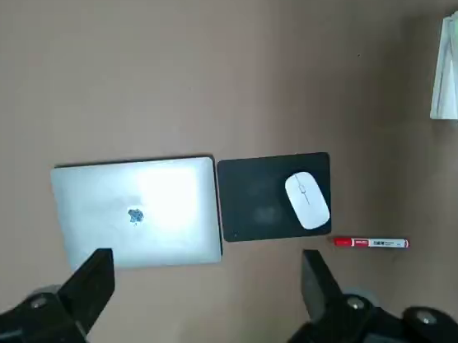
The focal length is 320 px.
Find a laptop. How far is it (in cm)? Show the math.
Position in the image: (151, 210)
Edge pixels: (59, 220), (217, 209)
Span in the image = √((217 - 59)² + (220 - 209)²) = 158 px
Real span ≈ 30.6 cm
Distance = focal length · real span / span in the image = 320 · 30.6 / 158 = 62.0 cm
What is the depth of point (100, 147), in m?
0.593
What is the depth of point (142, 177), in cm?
59.3
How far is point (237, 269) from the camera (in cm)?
63.4
